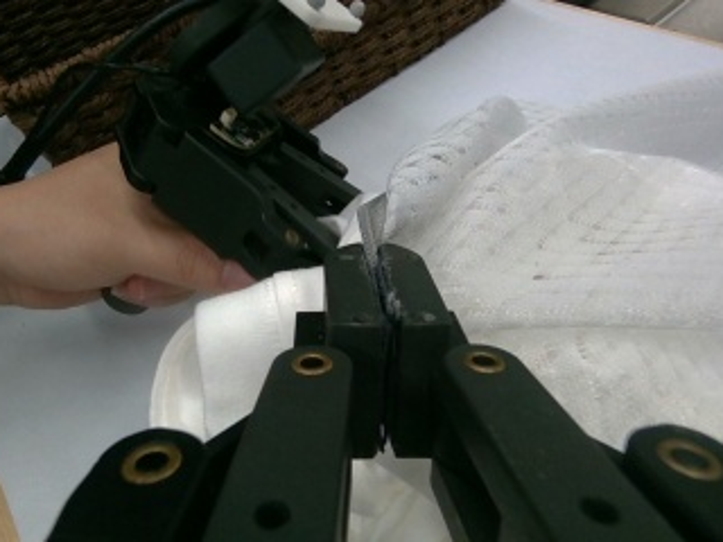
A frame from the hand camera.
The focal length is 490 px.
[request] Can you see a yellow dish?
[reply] nope
